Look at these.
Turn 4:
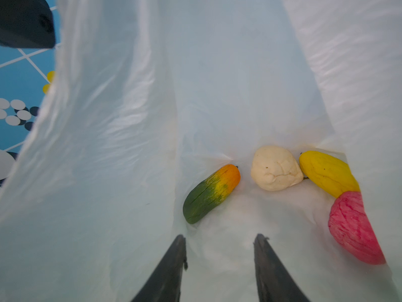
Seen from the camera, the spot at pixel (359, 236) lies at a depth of 17 cm.
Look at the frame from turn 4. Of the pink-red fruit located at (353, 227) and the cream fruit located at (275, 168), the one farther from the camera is the cream fruit.
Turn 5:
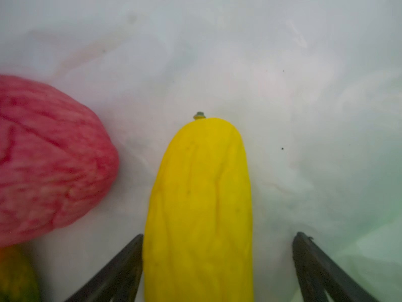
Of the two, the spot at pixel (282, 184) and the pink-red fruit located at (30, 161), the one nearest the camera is the pink-red fruit located at (30, 161).
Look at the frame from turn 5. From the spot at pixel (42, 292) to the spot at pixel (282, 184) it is 16 cm.
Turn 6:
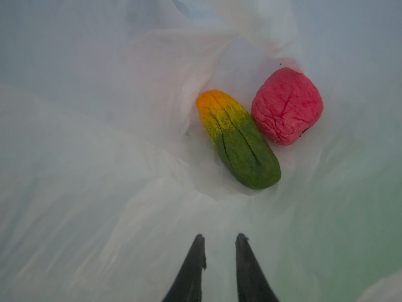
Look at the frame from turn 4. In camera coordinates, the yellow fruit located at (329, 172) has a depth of 23 cm.
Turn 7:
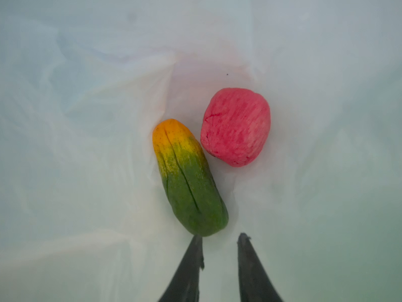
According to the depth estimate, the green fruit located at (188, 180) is 17 cm from the camera.
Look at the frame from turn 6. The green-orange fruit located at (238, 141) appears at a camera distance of 17 cm.
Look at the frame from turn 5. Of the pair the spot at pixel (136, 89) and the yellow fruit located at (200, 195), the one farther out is the spot at pixel (136, 89).
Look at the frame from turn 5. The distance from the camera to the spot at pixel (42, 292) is 12 cm.
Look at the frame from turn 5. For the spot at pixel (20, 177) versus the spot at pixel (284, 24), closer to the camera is the spot at pixel (20, 177).
